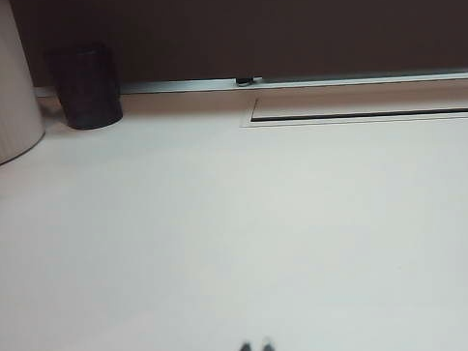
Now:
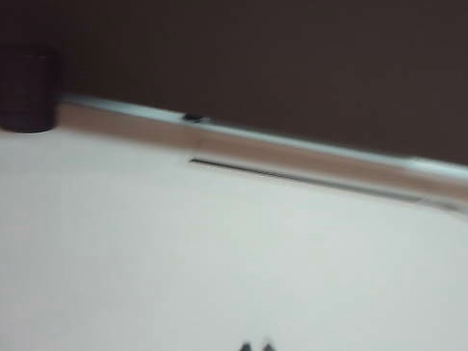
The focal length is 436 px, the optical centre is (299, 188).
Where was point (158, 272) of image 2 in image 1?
[235, 231]
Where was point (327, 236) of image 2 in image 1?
[401, 166]
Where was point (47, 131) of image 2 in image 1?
[115, 122]
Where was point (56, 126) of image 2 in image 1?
[122, 116]
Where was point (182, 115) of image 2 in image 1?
[235, 80]
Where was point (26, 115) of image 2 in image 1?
[93, 112]
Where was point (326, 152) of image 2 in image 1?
[387, 82]
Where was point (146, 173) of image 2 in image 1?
[210, 142]
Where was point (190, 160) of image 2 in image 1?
[249, 121]
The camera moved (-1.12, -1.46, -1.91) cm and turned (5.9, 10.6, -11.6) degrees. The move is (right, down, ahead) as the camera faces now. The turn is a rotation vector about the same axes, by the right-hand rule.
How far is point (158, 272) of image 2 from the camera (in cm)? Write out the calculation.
Match in image 1: (235, 231)
Lens distortion: small
With the camera's turn undone = (235, 231) rotated by (-5.9, -10.6, 11.6) degrees = (135, 257)
Parallax in x = 135 - 158 = -23 px
Pixels from centre = 135 - 299 = -164 px
Depth = (focal length × move right - pixels from centre × move ahead) / parallax = (436 × (-1.12) - (-164) × (-1.91)) / (-23) = (-488.32 - 313.24) / (-23) = -801.56 / (-23) = 34.9 cm
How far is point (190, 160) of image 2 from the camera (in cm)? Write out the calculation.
Match in image 1: (249, 121)
Lens distortion: small
With the camera's turn undone = (249, 121) rotated by (-5.9, -10.6, 11.6) degrees = (177, 147)
Parallax in x = 177 - 190 = -13 px
Pixels from centre = 177 - 299 = -122 px
Depth = (focal length × move right - pixels from centre × move ahead) / parallax = (436 × (-1.12) - (-122) × (-1.91)) / (-13) = (-488.32 - 233.02) / (-13) = -721.34 / (-13) = 55.5 cm
